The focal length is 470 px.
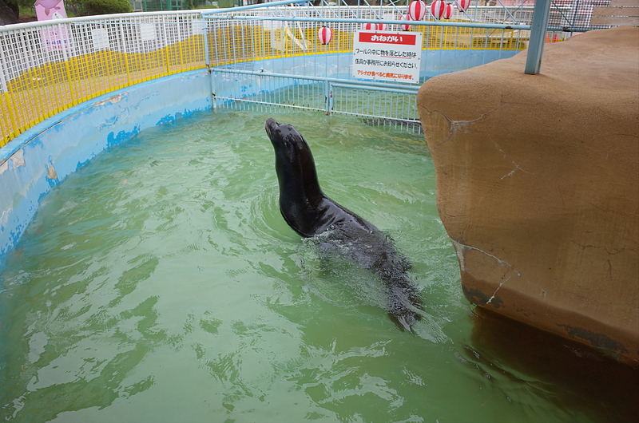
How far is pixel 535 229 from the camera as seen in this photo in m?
2.40

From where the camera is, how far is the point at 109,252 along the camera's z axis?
4258 mm

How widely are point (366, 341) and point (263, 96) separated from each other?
882 centimetres

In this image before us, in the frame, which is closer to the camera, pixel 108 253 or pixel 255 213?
pixel 108 253

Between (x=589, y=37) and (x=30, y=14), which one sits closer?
(x=589, y=37)

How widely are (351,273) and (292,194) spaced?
974 mm

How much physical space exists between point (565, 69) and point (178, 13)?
8020 millimetres

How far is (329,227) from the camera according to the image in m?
4.22

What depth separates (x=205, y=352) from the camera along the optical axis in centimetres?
311

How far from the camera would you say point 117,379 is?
9.41 feet

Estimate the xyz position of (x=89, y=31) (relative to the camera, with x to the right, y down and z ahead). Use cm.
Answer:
(-346, -271, 707)

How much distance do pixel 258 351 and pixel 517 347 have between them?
1678mm

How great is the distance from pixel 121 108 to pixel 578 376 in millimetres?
7185

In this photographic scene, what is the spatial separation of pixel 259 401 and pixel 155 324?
107 centimetres

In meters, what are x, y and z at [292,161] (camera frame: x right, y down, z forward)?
(-0.25, -0.46, 4.34)

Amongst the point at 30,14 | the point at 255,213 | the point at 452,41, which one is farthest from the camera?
the point at 30,14

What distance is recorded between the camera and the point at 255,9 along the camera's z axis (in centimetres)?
1305

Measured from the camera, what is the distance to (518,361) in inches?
117

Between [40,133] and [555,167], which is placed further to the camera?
[40,133]

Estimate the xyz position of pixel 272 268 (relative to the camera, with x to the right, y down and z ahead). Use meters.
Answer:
(-0.41, 0.50, 4.12)

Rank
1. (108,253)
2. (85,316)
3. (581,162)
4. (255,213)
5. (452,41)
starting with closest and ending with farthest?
(581,162), (85,316), (108,253), (255,213), (452,41)

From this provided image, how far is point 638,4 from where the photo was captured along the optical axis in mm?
6598

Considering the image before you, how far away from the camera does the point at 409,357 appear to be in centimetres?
310
